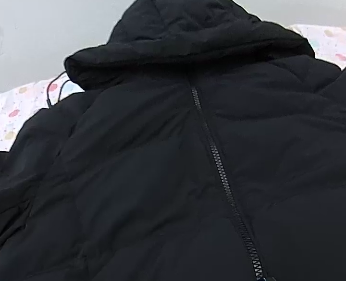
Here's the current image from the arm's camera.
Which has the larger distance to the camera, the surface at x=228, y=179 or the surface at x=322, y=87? the surface at x=322, y=87
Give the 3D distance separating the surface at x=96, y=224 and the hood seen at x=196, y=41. 236 mm
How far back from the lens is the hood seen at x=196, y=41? 341 mm
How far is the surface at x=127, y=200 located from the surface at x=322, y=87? 275 mm
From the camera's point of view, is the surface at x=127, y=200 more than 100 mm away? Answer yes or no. yes
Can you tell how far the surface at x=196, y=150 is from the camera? 304 mm
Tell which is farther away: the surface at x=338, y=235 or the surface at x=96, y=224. the surface at x=96, y=224
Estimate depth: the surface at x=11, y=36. 545 mm
